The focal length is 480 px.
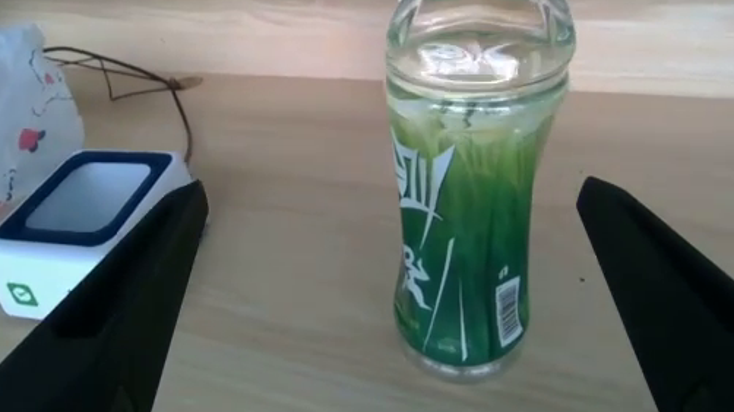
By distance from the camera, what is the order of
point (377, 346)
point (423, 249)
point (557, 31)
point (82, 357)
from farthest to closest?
point (377, 346)
point (423, 249)
point (557, 31)
point (82, 357)

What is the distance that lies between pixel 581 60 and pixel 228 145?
1.203ft

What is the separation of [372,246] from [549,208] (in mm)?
141

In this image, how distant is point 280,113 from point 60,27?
418 mm

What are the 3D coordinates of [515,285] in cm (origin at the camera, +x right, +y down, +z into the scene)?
(6.8, 3.7, 22.2)

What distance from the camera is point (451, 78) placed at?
160 mm

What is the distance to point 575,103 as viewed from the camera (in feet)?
1.605

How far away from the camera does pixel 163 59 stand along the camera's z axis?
667 millimetres

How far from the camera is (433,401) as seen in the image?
0.784ft

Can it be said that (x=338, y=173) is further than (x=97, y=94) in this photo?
No

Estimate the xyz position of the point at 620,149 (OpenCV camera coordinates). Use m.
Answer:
(0.224, -0.050, 0.426)

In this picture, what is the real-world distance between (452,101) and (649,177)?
307 millimetres

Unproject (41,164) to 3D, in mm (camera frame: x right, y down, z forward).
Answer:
(-315, -40, 456)

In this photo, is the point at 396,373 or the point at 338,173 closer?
the point at 396,373

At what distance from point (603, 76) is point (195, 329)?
17.24 inches

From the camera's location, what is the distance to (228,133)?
52.0cm

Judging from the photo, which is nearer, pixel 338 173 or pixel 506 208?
pixel 506 208

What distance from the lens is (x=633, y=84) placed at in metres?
0.471

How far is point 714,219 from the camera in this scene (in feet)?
1.129

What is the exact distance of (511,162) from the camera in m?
0.177

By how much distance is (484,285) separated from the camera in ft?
0.699

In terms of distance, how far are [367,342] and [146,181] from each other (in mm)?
180

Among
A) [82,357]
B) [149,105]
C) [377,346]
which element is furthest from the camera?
[149,105]
